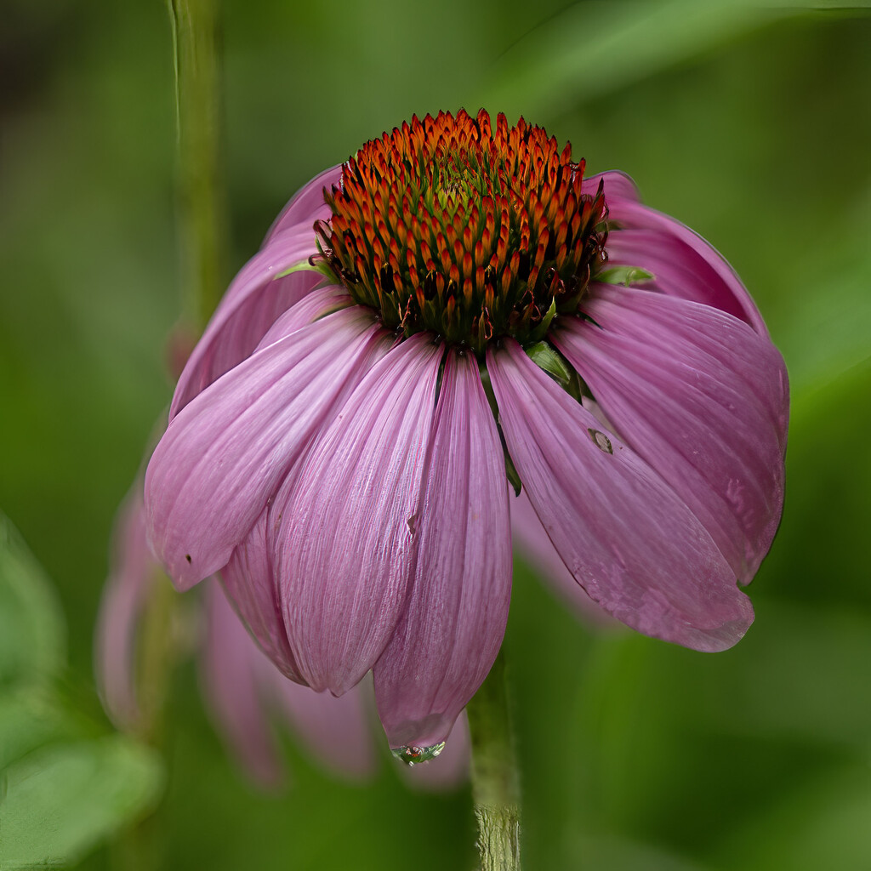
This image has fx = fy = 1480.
Compute the real length of the drooping pink petal near (449, 571).
=> 4.0cm
How far off is the water droplet near (418, 754) from whoever took this picture?
=> 15.5cm
Report the point-to-point distance between the water droplet near (418, 754) and the drooping pink petal near (449, 571).
=> 2.1cm
Depth to the drooping pink petal near (449, 571), please.
=> 15.0cm
